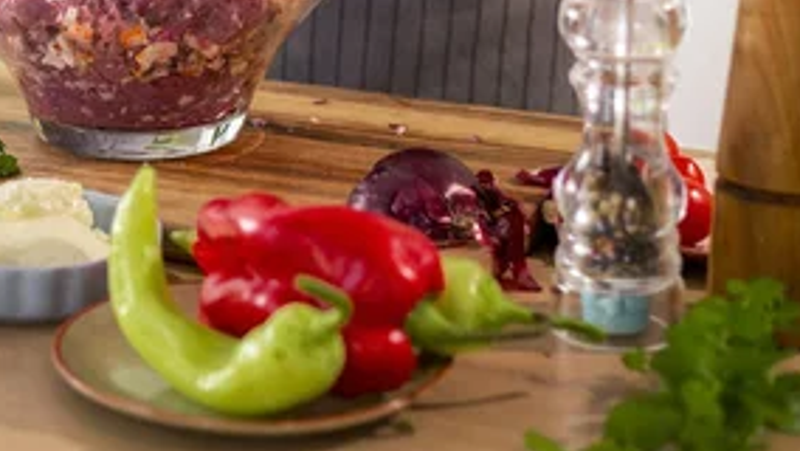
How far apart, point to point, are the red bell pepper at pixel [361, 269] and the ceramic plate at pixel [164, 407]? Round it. 11 centimetres
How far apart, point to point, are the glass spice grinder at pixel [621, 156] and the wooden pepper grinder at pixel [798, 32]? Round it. 10 centimetres
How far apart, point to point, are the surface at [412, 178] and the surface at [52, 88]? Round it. 26 centimetres
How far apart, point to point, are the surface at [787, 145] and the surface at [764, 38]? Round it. 5 centimetres
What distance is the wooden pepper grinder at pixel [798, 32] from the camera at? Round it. 158 centimetres
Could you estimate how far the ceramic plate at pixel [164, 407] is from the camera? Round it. 151 centimetres
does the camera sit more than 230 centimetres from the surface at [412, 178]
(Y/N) N
